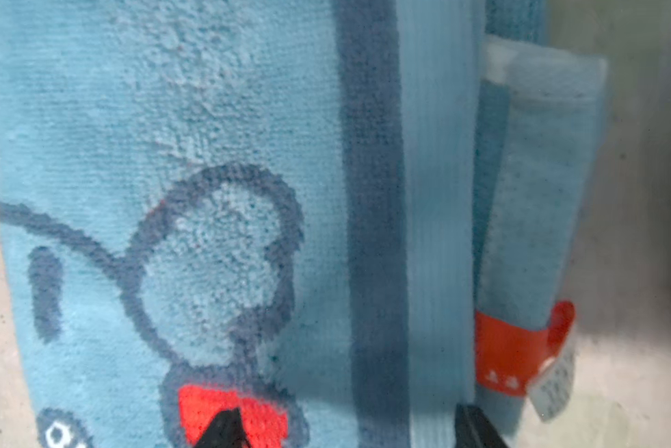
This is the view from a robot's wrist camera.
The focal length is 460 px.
the towel @ x=223, y=44 lateral displacement: 0.9 in to the left
fingertips to the towel @ x=223, y=44 along approach axis: 0.9 in
